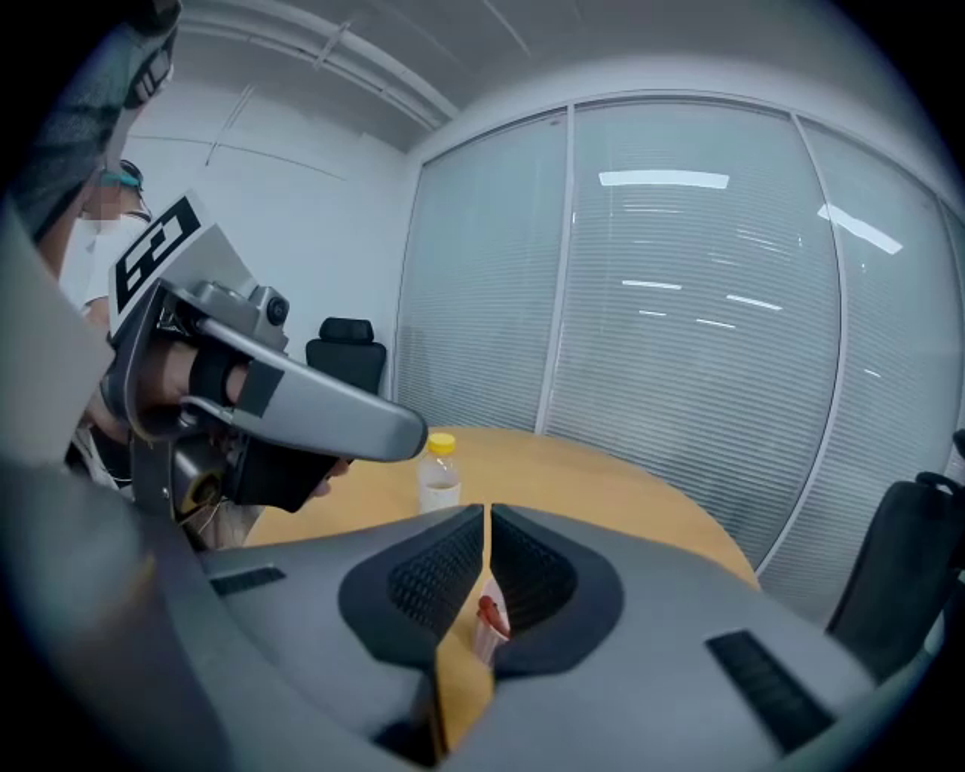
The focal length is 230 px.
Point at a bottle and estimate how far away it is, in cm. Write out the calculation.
Location: (441, 486)
Edges: (417, 473), (457, 472)
Size in the image = √((457 - 417)² + (473 - 472)²) = 40 px
Real size ≈ 6.2 cm
Depth = focal length · real size / size in the image = 230 · 6.2 / 40 = 35.6 cm
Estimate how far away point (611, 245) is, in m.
0.695
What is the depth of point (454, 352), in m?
1.167
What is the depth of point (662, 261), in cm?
60.2
